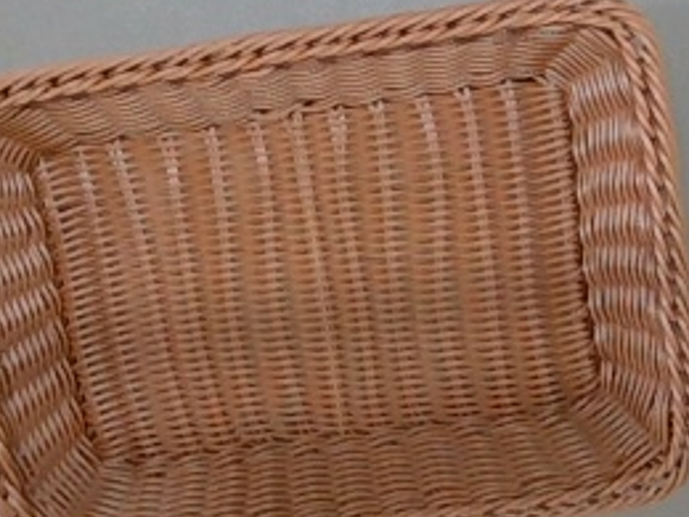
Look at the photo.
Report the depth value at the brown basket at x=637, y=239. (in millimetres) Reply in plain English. The distance from the camera to the brown basket at x=637, y=239 is 484 mm.
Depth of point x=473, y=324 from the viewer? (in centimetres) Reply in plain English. The camera is separated from point x=473, y=324 by 53.6 cm.
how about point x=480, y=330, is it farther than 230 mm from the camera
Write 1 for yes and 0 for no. 1
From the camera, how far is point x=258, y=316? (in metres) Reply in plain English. Point x=258, y=316 lies at roughly 0.538 m from the camera.
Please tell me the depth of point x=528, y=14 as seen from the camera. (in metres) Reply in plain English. From the viewpoint of this photo, point x=528, y=14 is 0.456 m away.
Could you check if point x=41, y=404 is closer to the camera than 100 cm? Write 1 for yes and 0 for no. 1
